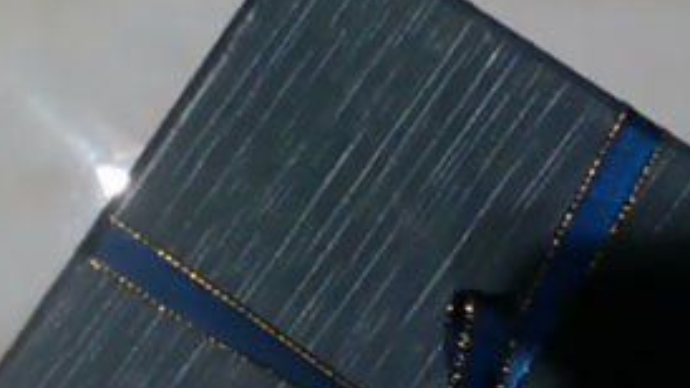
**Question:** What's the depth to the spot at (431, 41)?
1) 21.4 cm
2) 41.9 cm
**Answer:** 1

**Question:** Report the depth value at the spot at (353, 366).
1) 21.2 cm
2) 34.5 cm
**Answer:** 1

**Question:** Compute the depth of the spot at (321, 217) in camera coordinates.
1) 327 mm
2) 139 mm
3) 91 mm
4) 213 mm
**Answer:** 4

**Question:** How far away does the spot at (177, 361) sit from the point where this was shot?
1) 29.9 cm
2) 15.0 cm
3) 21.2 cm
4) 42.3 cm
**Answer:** 3

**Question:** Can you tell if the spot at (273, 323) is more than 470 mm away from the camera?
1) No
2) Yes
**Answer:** 1

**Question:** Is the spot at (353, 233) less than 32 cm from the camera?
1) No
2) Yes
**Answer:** 2

